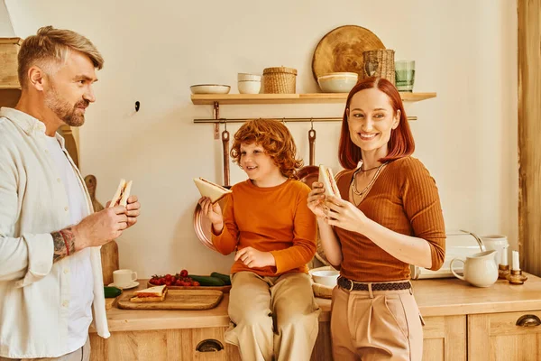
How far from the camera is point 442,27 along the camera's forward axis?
2.63 m

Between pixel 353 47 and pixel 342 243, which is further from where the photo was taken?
pixel 353 47

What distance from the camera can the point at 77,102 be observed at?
1.67 metres

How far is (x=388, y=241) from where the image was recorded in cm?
156

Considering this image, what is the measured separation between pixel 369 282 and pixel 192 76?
54.1 inches

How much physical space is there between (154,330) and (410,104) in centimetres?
162

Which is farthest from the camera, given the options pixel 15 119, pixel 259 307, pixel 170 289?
pixel 170 289

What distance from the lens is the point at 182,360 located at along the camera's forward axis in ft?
6.66

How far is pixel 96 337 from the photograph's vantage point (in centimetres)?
200

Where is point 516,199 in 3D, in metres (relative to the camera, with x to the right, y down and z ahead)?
(1.27, 0.10, 2.73)

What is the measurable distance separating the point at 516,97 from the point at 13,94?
92.4 inches

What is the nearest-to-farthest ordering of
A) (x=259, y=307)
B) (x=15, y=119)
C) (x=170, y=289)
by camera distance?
(x=15, y=119) < (x=259, y=307) < (x=170, y=289)

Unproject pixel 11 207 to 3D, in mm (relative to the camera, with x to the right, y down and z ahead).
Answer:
(-723, 74, 1476)

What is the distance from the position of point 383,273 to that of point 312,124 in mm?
1116

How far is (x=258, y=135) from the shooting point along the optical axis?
202 centimetres

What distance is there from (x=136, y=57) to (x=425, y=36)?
1.42 meters

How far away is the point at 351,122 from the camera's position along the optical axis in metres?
1.76

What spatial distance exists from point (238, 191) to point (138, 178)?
66cm

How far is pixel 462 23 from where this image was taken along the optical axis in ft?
8.67

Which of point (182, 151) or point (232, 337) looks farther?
point (182, 151)

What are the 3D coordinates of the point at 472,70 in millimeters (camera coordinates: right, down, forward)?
(1015, -552, 2664)

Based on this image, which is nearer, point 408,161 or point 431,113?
point 408,161

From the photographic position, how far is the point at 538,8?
2498mm
